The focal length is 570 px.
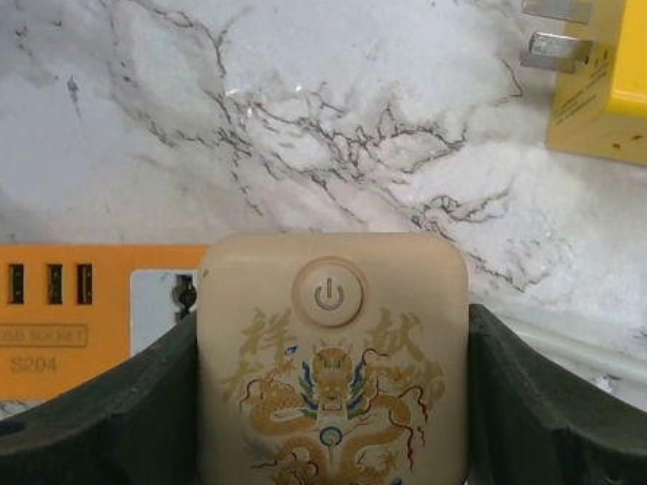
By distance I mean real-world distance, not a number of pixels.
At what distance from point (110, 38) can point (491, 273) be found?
0.162m

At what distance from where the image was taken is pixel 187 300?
0.179 metres

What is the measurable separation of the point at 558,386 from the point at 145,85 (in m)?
0.181

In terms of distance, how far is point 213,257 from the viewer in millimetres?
116

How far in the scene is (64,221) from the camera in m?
0.217

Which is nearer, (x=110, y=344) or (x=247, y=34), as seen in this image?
(x=110, y=344)

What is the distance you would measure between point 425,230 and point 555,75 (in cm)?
7.2

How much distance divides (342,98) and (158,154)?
2.74 inches

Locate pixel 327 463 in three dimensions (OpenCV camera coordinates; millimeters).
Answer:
(1, 43, 110)

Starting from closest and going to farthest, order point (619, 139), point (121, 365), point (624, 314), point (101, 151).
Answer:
point (121, 365) < point (619, 139) < point (624, 314) < point (101, 151)

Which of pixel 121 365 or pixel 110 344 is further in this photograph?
pixel 110 344

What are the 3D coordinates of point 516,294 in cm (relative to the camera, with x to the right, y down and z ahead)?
(6.8, 1.8, 19.8)

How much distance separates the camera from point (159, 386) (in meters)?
0.100

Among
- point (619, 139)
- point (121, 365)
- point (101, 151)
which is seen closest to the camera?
point (121, 365)

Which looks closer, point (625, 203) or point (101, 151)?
point (625, 203)

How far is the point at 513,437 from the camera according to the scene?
0.097 m

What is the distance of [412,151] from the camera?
20.3 cm

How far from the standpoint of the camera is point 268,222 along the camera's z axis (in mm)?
208

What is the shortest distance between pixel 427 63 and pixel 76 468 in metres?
0.173

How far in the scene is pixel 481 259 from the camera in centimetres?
20.0

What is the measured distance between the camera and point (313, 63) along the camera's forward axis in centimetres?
20.7

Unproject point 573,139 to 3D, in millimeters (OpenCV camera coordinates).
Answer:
(80, -33, 177)

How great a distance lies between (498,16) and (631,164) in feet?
0.232
